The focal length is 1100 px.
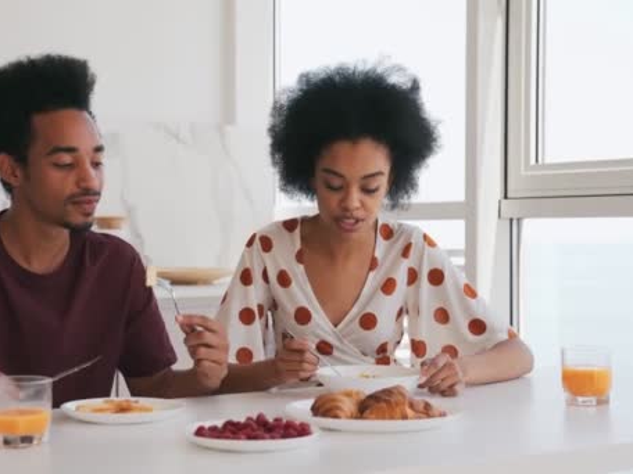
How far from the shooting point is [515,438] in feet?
5.11

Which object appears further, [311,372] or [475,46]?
[475,46]

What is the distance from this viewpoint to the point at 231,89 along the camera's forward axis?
4.36 meters

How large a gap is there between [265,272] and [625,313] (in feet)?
3.87

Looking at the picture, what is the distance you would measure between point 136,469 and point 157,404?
0.41 metres

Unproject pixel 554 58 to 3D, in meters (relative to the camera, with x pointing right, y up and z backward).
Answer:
(0.69, 0.52, -3.23)

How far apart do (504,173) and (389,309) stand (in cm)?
119

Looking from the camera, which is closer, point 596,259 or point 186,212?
point 596,259

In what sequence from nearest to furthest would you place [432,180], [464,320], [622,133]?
[464,320] < [622,133] < [432,180]

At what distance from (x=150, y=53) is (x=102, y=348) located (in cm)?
230

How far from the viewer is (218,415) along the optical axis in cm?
174

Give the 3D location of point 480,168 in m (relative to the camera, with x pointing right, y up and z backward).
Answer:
(0.49, 0.21, -3.33)

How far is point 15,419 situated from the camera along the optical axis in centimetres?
143

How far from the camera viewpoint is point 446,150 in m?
3.58

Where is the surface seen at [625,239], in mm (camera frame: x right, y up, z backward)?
(837, -6, -3013)

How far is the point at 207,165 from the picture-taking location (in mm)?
4248

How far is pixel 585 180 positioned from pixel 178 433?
6.03ft

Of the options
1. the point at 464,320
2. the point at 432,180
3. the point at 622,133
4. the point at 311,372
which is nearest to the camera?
the point at 311,372

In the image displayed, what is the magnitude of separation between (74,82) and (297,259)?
0.59 m

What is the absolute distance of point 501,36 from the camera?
3341mm

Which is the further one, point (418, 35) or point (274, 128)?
point (418, 35)

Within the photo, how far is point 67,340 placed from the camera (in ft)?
6.67

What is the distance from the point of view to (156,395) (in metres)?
2.10
